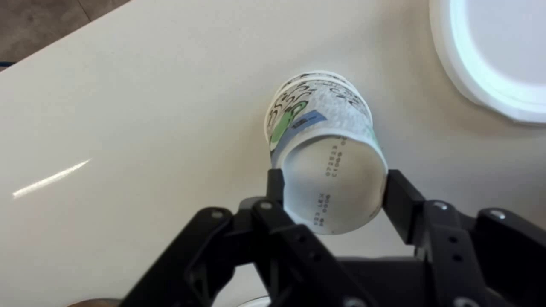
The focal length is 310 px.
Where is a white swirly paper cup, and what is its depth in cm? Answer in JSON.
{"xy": [325, 150], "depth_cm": 15.8}
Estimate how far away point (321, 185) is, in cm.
16.6
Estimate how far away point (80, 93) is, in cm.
28.9
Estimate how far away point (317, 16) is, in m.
0.259
